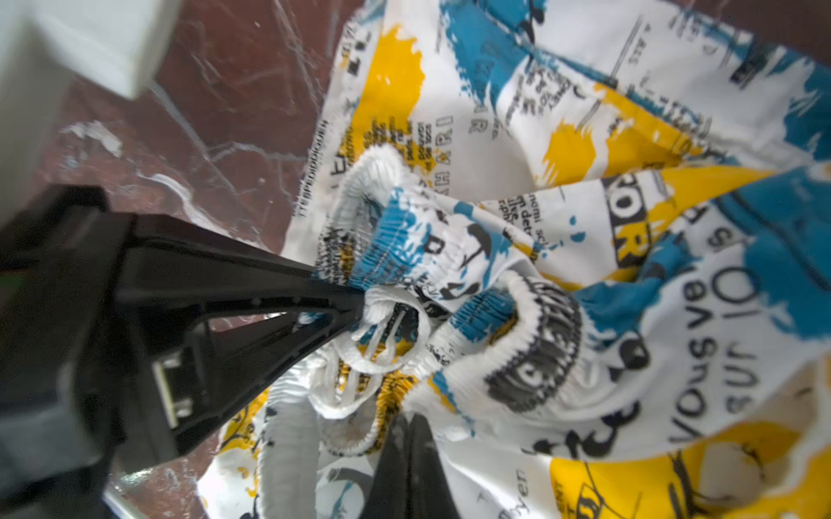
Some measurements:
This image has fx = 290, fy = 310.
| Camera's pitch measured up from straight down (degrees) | 12 degrees |
